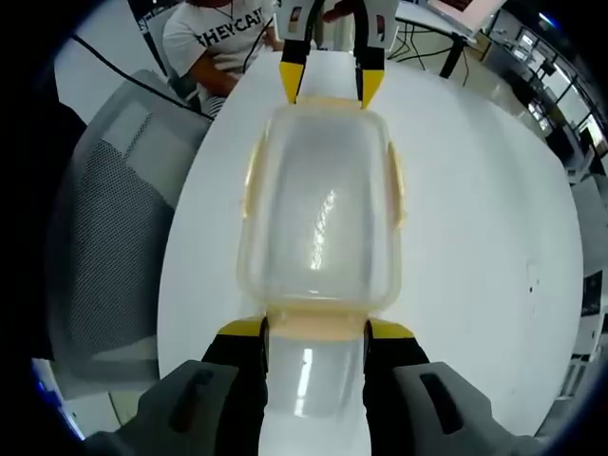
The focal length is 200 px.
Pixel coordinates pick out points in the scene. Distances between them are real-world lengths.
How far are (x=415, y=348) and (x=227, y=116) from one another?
370mm

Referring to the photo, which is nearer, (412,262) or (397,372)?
(397,372)

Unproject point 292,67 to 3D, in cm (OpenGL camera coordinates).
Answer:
(-1.6, 13.6, -12.7)

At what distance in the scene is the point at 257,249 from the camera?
0.593 feet

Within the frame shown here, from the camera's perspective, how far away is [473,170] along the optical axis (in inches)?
9.46

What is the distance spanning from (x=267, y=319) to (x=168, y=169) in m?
0.28

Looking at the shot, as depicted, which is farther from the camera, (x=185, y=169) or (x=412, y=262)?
(x=185, y=169)

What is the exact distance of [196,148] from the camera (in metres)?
0.27

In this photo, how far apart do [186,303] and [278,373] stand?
5.39 inches

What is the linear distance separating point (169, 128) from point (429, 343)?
1.519 feet

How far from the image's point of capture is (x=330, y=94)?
0.28m

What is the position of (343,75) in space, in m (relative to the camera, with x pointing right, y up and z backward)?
(0.061, 0.300, -0.300)

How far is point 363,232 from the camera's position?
18.5 centimetres

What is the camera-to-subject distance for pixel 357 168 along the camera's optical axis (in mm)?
203

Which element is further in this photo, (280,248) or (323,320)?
(280,248)

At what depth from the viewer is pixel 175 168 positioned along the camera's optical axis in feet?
0.83

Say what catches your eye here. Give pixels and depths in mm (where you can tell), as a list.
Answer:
- white shirt (223,39)
- container (321,214): 189 mm

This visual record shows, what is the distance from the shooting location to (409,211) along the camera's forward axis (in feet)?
0.73
